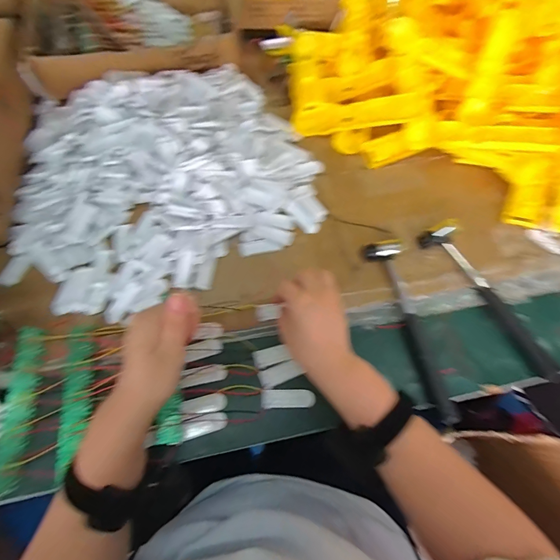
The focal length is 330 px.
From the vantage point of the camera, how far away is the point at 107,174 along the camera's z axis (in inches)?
18.60

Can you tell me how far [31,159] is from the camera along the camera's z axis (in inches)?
20.63

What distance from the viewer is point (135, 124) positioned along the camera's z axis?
477 mm

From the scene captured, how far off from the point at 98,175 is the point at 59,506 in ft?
1.334

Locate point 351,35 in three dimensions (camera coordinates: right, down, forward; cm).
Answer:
(12.2, -41.8, 55.5)

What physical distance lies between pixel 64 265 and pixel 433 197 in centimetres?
55.2

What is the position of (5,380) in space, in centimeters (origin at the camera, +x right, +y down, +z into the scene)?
(-32.2, 11.8, 37.9)

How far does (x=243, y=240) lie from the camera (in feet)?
1.547

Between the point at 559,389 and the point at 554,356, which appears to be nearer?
the point at 554,356

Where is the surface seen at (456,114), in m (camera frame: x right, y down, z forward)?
(0.277, -0.260, 0.512)

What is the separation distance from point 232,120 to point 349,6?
324 millimetres

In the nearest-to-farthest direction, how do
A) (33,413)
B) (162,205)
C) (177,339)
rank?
(177,339)
(33,413)
(162,205)

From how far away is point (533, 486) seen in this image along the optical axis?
764 millimetres

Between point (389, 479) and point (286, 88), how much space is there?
615mm

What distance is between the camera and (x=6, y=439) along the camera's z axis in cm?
36.5

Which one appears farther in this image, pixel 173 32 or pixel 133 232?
pixel 173 32

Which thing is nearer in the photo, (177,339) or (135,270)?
(177,339)

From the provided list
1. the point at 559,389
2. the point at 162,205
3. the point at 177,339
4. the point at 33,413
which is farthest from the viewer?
the point at 559,389

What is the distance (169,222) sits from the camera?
46.2cm

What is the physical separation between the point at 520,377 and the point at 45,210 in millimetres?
678

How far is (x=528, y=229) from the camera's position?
1.576ft

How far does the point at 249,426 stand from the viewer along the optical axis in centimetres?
38.3

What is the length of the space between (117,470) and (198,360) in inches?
5.50
